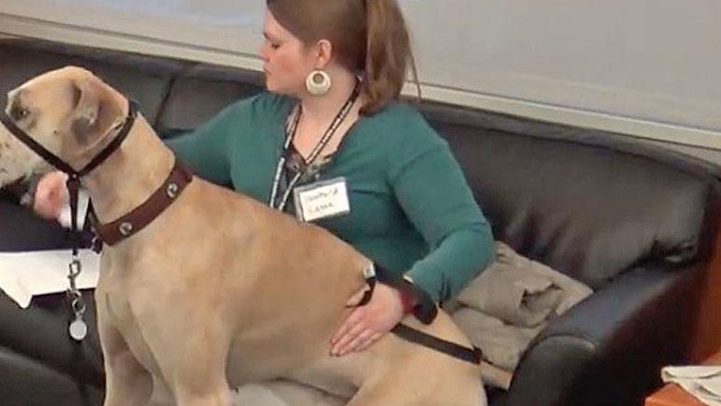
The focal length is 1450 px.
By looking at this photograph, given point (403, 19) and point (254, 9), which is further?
point (254, 9)

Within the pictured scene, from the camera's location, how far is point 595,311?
7.76 feet

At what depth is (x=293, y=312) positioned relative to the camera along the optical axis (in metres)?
2.21

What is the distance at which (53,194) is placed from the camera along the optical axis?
7.53 feet

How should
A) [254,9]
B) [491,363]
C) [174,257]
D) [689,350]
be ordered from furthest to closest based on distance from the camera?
[254,9], [689,350], [491,363], [174,257]

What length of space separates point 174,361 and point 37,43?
1756mm

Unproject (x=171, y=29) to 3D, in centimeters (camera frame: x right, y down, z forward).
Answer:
(-48, -44, 367)

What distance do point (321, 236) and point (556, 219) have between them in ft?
2.38

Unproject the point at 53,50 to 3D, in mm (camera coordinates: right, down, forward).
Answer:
(-758, -378, 3581)

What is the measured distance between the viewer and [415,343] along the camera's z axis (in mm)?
2288

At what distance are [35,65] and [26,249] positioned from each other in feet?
2.44

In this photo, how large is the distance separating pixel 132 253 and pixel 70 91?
0.82 ft

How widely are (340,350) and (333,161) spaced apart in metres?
0.37

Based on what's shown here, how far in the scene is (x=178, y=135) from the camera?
325 cm

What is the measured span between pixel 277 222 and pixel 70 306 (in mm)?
649

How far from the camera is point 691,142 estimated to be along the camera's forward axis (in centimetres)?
302

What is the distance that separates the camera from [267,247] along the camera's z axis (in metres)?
2.19

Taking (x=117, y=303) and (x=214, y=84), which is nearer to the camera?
(x=117, y=303)

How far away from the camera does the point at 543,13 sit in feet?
10.4

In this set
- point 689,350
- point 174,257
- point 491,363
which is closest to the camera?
point 174,257

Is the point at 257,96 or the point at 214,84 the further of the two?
the point at 214,84

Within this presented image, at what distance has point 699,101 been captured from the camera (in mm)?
3032

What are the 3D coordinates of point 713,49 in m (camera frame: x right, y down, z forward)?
(0.73, -0.32, 3.01)
